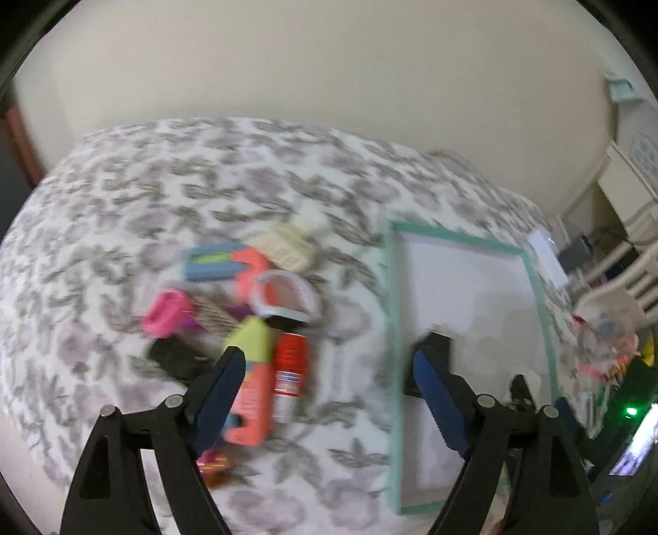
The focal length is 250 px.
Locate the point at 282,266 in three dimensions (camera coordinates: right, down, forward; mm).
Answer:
(-44, -16, 246)

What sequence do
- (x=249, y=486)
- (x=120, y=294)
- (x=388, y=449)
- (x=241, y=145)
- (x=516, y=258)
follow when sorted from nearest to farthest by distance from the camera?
(x=249, y=486) < (x=388, y=449) < (x=120, y=294) < (x=516, y=258) < (x=241, y=145)

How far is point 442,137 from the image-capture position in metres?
0.401

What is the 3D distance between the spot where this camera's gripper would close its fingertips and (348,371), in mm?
100

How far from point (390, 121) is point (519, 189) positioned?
33.9cm

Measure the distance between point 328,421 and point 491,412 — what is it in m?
0.163

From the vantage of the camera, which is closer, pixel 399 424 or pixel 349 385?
pixel 399 424

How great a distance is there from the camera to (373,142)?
0.399 metres

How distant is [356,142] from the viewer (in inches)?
15.39

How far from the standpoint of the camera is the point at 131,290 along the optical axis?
22.2 cm

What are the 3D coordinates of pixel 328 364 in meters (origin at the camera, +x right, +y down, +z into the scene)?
(0.001, 0.073, 0.220)

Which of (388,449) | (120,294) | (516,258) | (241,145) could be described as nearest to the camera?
(388,449)

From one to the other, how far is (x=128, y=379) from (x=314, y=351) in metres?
0.194

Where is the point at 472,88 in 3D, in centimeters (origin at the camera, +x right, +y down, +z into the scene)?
(26.0, -35.0, 29.7)

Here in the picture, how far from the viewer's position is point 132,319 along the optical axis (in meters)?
0.208

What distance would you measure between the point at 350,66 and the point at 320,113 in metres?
0.117

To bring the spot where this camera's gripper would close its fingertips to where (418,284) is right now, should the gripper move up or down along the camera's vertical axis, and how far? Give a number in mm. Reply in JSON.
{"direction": "up", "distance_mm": 33}

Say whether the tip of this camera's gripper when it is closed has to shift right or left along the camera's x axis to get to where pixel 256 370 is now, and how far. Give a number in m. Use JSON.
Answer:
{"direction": "left", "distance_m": 0.055}

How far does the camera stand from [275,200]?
30.3cm

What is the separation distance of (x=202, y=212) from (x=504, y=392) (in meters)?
0.423

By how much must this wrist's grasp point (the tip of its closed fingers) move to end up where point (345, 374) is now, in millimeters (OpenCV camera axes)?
(16, 47, 86)

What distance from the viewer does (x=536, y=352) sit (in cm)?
24.3

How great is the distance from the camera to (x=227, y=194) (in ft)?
0.983

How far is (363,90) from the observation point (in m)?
0.359

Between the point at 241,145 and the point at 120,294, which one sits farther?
the point at 241,145

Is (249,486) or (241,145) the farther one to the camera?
(241,145)

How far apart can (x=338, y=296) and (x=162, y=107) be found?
0.608 metres
